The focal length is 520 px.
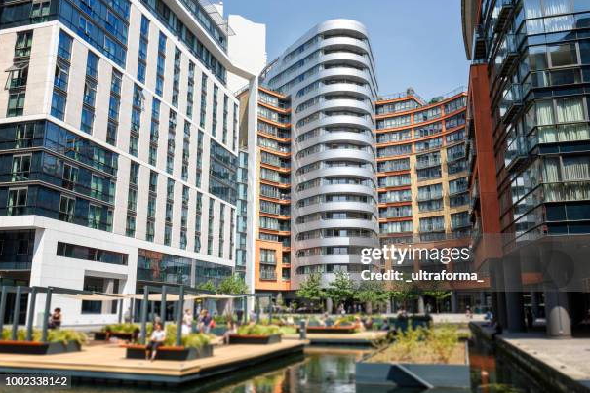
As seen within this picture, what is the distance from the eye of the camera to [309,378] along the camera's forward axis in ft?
69.0

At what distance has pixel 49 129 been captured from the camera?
47170mm

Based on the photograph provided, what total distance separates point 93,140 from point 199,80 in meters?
26.8

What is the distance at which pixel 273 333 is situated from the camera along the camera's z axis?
97.2 ft

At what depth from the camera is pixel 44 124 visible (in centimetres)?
4679

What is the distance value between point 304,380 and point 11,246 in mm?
35143

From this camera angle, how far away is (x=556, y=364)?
1867cm

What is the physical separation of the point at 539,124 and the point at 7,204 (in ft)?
139

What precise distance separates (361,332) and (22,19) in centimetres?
4259

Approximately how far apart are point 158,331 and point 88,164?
118ft

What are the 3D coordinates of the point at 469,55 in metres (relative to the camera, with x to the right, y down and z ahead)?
(20.93, -16.95, 62.84)

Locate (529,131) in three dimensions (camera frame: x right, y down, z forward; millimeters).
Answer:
(13339, -3724, 29876)

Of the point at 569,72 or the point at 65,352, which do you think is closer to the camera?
the point at 65,352

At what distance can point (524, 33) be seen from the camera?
30.2 m

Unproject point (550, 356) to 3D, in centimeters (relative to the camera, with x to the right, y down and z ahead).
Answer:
(1050, 658, 2156)

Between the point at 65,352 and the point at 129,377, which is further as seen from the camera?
the point at 65,352

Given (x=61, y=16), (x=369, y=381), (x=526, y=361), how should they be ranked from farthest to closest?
(x=61, y=16)
(x=526, y=361)
(x=369, y=381)

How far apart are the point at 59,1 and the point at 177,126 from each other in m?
23.6

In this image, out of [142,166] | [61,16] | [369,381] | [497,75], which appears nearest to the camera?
[369,381]

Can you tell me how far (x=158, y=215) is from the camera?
64.6 m

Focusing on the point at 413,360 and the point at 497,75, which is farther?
the point at 497,75

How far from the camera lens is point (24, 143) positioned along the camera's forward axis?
46.8 m

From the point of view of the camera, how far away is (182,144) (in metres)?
71.4
